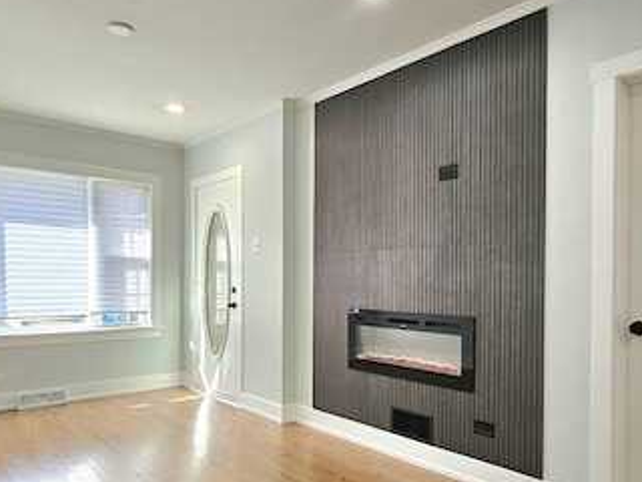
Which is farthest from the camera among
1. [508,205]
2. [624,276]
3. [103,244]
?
[103,244]

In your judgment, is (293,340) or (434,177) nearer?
(434,177)

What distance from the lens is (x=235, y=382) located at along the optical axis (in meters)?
4.61

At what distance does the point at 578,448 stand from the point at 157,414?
127 inches

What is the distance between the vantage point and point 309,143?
4211 mm

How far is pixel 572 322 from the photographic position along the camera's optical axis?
8.10 ft

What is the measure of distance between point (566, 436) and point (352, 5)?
7.85 feet

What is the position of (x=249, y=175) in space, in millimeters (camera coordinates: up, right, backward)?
(540, -613, -4662)

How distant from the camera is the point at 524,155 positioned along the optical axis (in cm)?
275

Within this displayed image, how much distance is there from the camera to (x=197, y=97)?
164 inches

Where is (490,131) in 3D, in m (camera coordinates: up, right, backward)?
(0.58, 0.93, -2.92)

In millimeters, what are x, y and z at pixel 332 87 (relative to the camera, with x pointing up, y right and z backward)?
(1095, 87, -3970)

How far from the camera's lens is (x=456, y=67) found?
124 inches

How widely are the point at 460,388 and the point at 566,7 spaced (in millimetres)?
2025

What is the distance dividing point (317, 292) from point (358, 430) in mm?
1083

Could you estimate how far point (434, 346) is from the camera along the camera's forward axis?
3187 millimetres

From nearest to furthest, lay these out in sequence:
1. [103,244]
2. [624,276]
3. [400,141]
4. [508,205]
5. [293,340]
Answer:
1. [624,276]
2. [508,205]
3. [400,141]
4. [293,340]
5. [103,244]

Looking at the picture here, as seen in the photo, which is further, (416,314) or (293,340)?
(293,340)

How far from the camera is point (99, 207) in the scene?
16.7ft

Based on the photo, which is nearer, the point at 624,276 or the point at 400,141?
the point at 624,276

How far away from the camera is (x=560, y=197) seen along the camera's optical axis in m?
2.57

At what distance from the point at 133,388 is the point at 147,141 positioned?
96.9 inches

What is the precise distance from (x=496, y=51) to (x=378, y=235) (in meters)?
1.30
